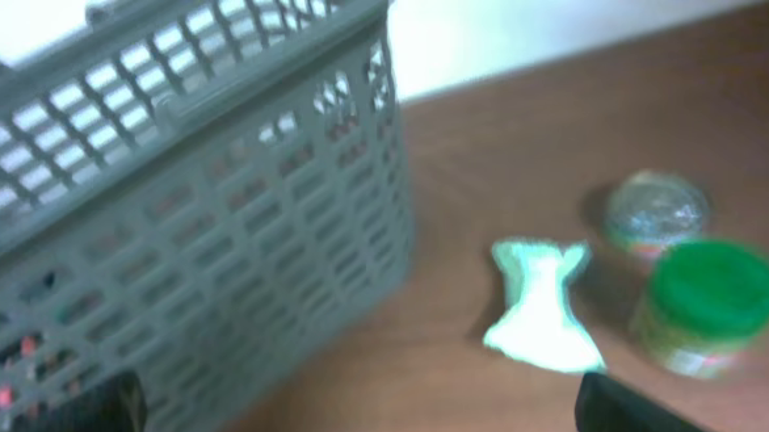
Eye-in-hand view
Prompt: Scanning this image left to right, as in English, would you reach the basket at column 180, row 214 before or after the centre?
1) after
2) before
Response: 2) before

Prompt: If the image were mirrored left to right before planning, on which side, left or right, would the basket at column 180, row 214 appear?
1) left
2) right
Response: 2) right

